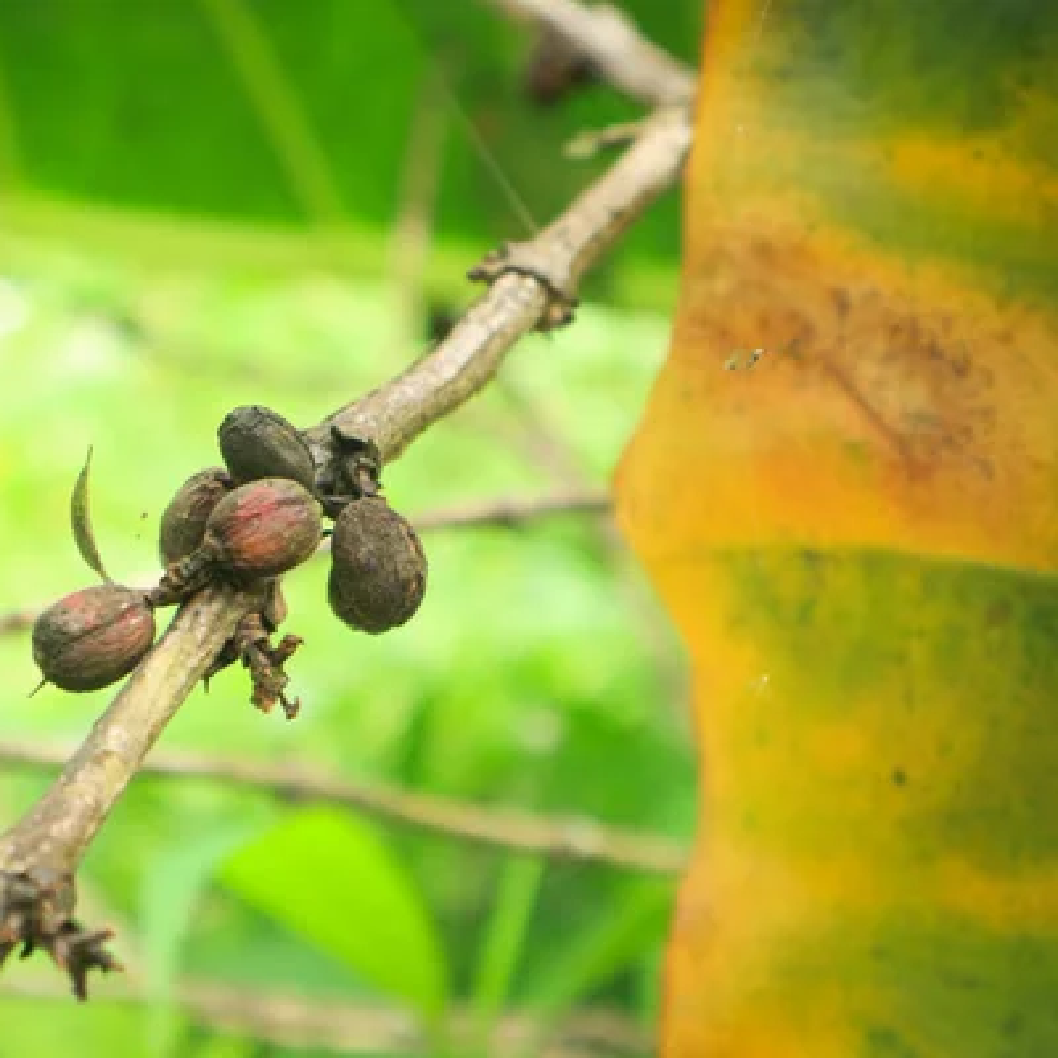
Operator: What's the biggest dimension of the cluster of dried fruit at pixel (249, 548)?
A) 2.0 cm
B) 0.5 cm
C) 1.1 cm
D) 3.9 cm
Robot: D
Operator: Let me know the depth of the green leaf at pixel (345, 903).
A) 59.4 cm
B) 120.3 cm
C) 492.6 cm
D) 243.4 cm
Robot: A
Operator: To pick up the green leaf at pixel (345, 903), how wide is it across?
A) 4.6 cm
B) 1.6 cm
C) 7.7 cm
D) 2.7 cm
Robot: D
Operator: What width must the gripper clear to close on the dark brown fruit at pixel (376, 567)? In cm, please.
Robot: 1.0 cm.
